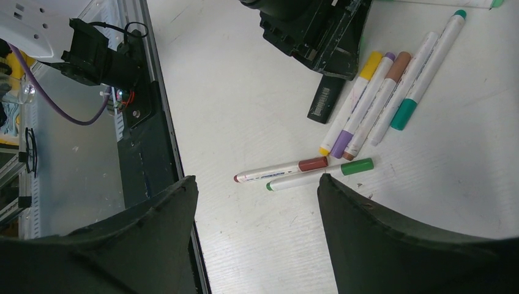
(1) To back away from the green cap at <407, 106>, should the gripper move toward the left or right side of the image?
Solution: left
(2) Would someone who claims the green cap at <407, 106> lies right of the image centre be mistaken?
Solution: no
